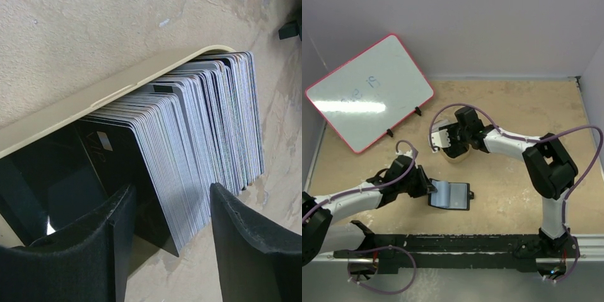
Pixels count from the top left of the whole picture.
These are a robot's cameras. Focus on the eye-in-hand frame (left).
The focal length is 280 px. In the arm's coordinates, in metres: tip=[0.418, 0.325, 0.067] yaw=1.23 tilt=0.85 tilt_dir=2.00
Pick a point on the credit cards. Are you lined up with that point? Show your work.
Credit cards: at (199, 128)
Spot straight below the gripper: (172, 187)
Gap right in the image ≈ 0.012 m
Gap up in the image ≈ 0.032 m
Image right, in the arm's axes = (cos(yaw), sin(yaw)) = (cos(1.23), sin(1.23)) = (0.334, 0.942)
Image up, in the arm's axes = (-sin(yaw), cos(yaw)) = (-0.942, 0.334)
Move = gap right × image right + gap up × image up = 0.012 × (0.334, 0.942) + 0.032 × (-0.942, 0.334) = (-0.026, 0.022) m
Target = tip + move = (0.418, 0.325) + (-0.026, 0.022) = (0.392, 0.347) m
Distance to move = √((-0.026)² + 0.022²) = 0.034 m
Lined up (within 0.02 m)? 0.034 ≥ 0.02, so no
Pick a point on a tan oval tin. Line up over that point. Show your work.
Tan oval tin: at (46, 128)
Spot straight below the gripper: (172, 187)
Gap right in the image ≈ -0.055 m
Gap up in the image ≈ 0.038 m
Image right, in the arm's axes = (cos(yaw), sin(yaw)) = (cos(1.23), sin(1.23)) = (0.334, 0.942)
Image up, in the arm's axes = (-sin(yaw), cos(yaw)) = (-0.942, 0.334)
Move = gap right × image right + gap up × image up = -0.055 × (0.334, 0.942) + 0.038 × (-0.942, 0.334) = (-0.054, -0.039) m
Target = tip + move = (0.418, 0.325) + (-0.054, -0.039) = (0.364, 0.286) m
Distance to move = √((-0.054)² + (-0.039)²) = 0.067 m
Lined up before moving (within 0.02 m)? 0.067 ≥ 0.02, so no
